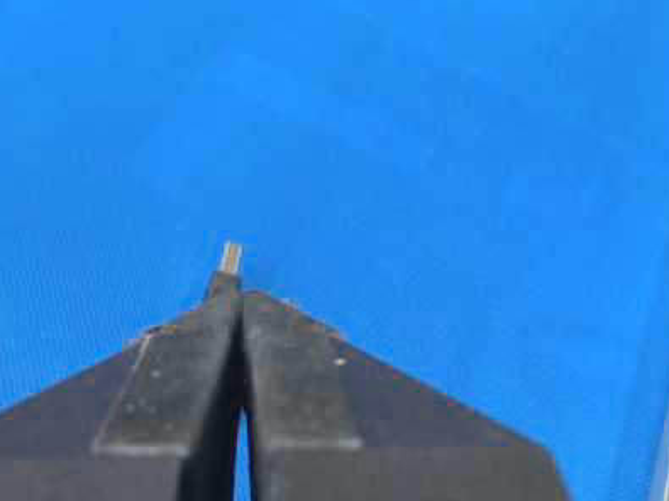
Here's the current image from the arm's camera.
the surface at (204, 187) depth	30 centimeters
the surface at (175, 149) z-depth	31 centimeters
depth at the surface at (635, 461)	28 centimeters
